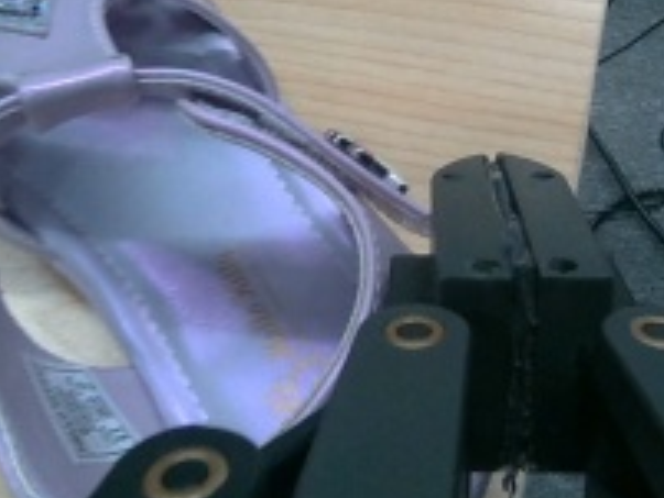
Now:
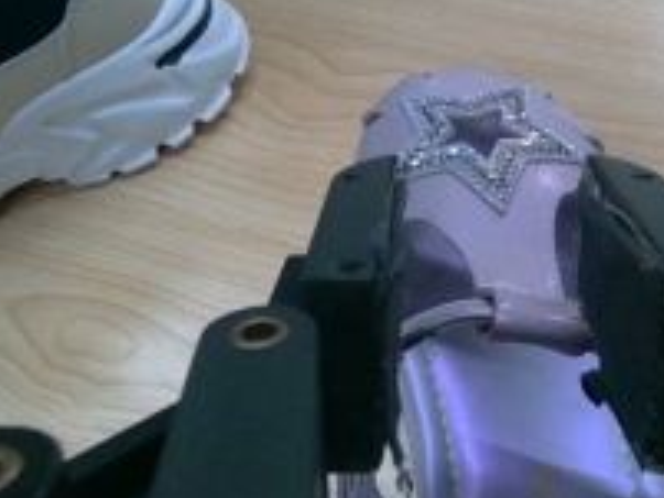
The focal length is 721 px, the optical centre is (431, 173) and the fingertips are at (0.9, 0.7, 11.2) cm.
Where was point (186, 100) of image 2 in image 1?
out of view
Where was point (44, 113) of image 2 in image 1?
out of view
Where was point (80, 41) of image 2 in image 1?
out of view
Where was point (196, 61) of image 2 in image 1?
out of view
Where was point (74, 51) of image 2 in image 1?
out of view
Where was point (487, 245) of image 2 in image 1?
[36, 66]
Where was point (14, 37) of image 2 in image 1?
out of view
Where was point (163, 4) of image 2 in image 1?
out of view
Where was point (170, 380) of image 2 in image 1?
out of view
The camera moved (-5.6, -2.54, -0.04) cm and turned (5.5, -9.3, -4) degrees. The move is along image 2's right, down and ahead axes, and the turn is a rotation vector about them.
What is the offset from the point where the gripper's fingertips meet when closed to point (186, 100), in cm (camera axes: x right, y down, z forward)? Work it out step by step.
Match in image 1: out of view, so can't triangulate
Depth by eye ≈ 23.6 cm
Right of the camera = (x − centre x) × depth / focal length = (186 − 431) × 23.6 / 721 = -8.0 cm
Down from the camera = (y − centre y) × depth / focal length = (100 − 173) × 23.6 / 721 = -2.4 cm
Offset = (right, down, depth) − fingertips = (-8.0, -2.4, 23.6) − (0.9, 0.7, 11.2) = (-8.9, -3.1, 12.4) cm
Between the fingers? no
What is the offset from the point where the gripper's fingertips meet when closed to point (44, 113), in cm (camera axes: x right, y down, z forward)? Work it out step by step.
Match in image 1: out of view, so can't triangulate
Depth by eye ≈ 21.4 cm
Right of the camera = (x − centre x) × depth / focal length = (44 − 431) × 21.4 / 721 = -11.5 cm
Down from the camera = (y − centre y) × depth / focal length = (113 − 173) × 21.4 / 721 = -1.8 cm
Offset = (right, down, depth) − fingertips = (-11.5, -1.8, 21.4) − (0.9, 0.7, 11.2) = (-12.4, -2.5, 10.2) cm
Between the fingers? no
